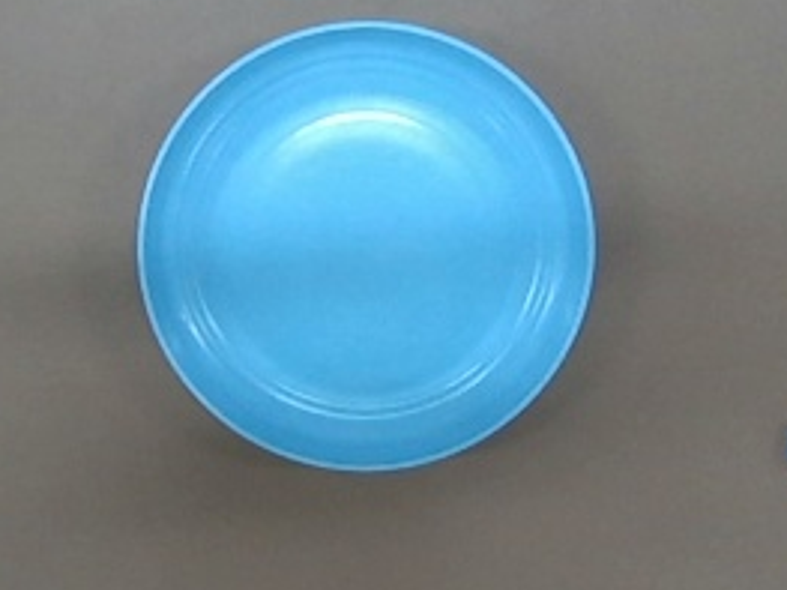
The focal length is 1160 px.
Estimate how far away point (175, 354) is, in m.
0.509
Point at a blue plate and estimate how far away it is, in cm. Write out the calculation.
Location: (366, 229)
Edges: (208, 87), (526, 405)
Size in the image = √((526 − 208)² + (405 − 87)²) = 450 px
Real size ≈ 19.6 cm
Depth = focal length × real size ÷ size in the image = 1160 × 19.6 ÷ 450 = 50.5 cm
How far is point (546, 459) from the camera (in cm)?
54.8
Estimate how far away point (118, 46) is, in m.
0.507
